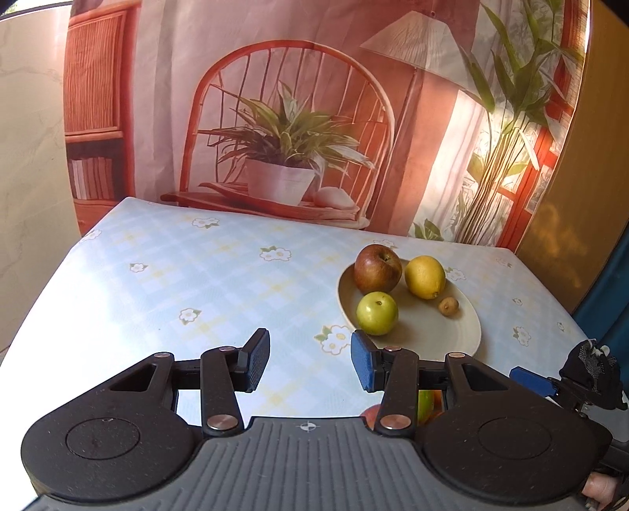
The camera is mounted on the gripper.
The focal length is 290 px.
[request] The pale blue flowered cloth at pixel (189, 283) — depth? (Unit: mm)
[reply] 335 mm
[request] which one is more distant the printed backdrop at pixel (295, 118) or pixel (395, 439)
[reply] the printed backdrop at pixel (295, 118)
[request] How far does pixel (118, 418) lie from the point of view of this shot? (Unit: mm)
[reply] 53 mm
[request] what is distance between the printed backdrop at pixel (295, 118) and the pale blue flowered cloth at pixel (189, 283)
(Unit: mm)
[reply] 358 mm
